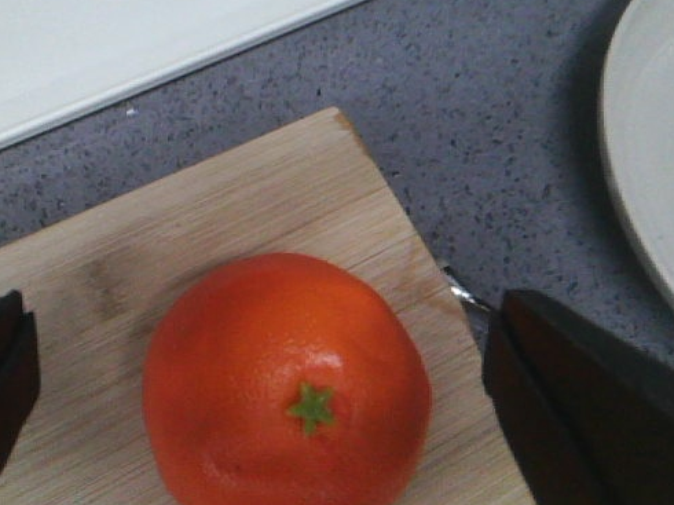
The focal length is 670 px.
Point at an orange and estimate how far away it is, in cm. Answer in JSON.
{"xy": [286, 383], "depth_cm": 14.7}
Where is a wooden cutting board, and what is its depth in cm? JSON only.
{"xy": [303, 189], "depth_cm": 22.2}
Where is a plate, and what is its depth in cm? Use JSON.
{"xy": [651, 87], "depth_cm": 26.3}
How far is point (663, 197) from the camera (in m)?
0.25
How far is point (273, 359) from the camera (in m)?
0.15
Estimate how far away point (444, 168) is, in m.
0.25
